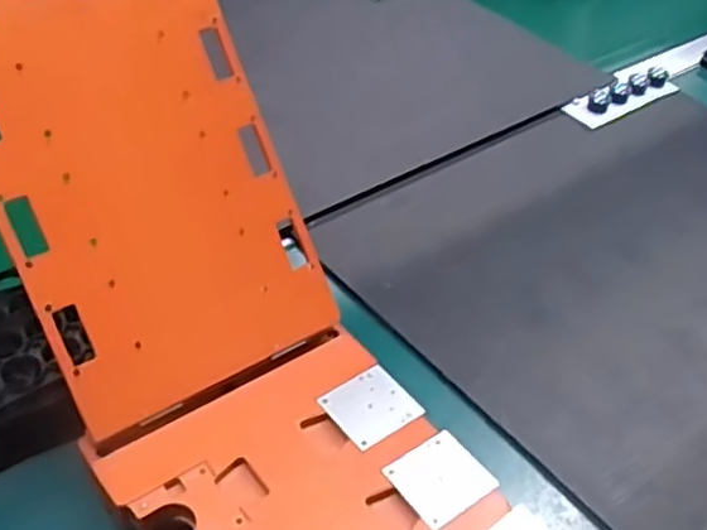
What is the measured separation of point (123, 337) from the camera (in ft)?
1.395

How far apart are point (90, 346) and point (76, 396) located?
0.026 metres

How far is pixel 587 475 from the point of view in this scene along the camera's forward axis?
464 mm

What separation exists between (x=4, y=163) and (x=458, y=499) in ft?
0.949

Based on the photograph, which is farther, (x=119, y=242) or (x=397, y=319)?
(x=397, y=319)

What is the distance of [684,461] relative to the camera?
48.0cm

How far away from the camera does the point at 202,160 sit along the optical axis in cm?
45.5

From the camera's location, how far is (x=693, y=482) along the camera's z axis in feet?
1.544

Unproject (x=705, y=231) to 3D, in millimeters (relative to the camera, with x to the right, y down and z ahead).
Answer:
(286, -27, 635)

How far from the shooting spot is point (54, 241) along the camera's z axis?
41.4 centimetres

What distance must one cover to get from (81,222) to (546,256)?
346mm

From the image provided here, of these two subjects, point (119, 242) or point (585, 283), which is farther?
point (585, 283)

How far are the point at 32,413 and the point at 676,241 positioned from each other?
0.478m

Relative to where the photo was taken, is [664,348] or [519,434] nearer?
[519,434]

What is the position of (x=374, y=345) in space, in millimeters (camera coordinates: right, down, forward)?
(14, 55, 541)

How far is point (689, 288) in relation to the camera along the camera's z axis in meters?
0.591

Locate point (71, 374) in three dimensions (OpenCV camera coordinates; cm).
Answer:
(-14.5, 5.6, 41.1)

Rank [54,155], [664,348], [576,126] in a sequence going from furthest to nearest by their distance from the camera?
[576,126], [664,348], [54,155]

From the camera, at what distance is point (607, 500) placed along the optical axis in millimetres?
456

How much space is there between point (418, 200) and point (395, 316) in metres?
0.135

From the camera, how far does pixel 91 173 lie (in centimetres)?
42.5

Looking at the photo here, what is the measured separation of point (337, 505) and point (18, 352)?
20.2cm

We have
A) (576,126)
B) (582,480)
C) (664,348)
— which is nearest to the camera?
(582,480)
